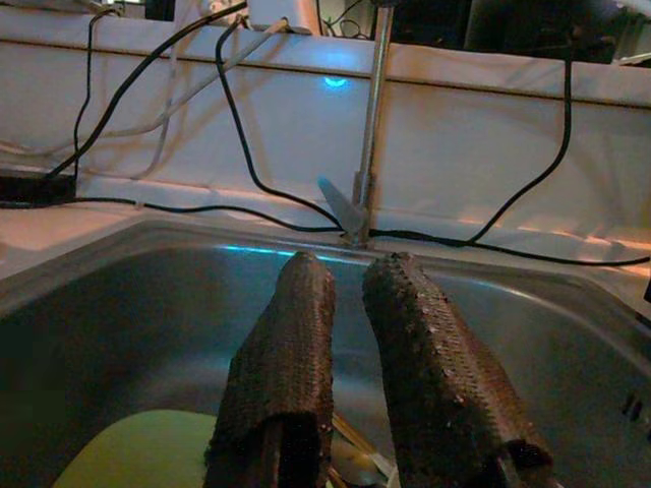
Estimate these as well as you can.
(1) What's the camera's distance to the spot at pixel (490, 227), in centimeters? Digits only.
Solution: 50.6
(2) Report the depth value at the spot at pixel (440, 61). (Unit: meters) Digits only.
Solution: 0.453
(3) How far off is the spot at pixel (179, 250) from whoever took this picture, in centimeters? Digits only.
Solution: 45.2
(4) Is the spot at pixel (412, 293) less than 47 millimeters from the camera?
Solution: No.
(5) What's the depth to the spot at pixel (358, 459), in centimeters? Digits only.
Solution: 41.5
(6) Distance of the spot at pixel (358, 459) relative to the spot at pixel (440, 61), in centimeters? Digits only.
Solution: 43.6
